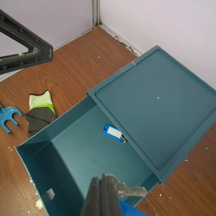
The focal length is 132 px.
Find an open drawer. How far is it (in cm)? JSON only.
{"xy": [44, 155], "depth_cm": 38.8}
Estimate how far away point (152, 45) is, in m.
0.506
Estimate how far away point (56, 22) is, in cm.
58.1
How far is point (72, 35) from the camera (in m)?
0.681
